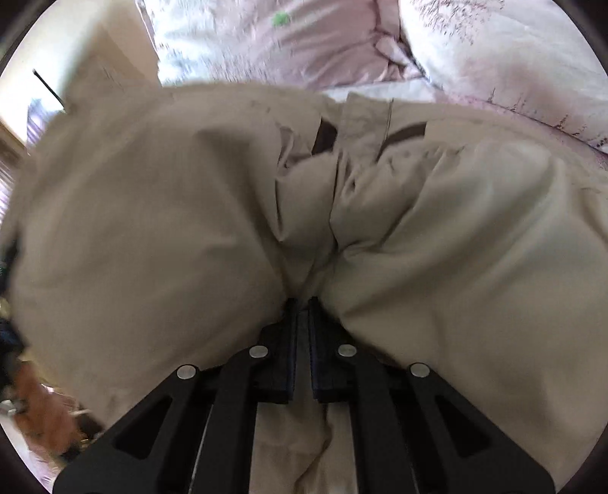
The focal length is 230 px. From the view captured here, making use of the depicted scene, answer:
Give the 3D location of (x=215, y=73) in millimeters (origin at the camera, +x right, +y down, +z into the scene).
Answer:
(-133, -265, 266)

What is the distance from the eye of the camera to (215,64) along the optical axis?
25.3 cm

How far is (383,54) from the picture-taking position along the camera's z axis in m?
0.226

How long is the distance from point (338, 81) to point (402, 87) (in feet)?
0.292

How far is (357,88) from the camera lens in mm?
252

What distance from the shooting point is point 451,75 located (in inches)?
7.11

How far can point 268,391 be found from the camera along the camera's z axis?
57mm

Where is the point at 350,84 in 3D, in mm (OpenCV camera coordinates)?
(66, -226, 261)

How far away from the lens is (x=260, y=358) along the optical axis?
0.067 meters

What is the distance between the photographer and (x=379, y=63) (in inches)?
9.31

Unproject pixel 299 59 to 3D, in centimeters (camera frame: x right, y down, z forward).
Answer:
(-0.4, -24.6, 23.2)

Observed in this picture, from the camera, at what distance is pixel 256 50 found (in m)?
0.228

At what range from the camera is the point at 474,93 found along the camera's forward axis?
0.163 m
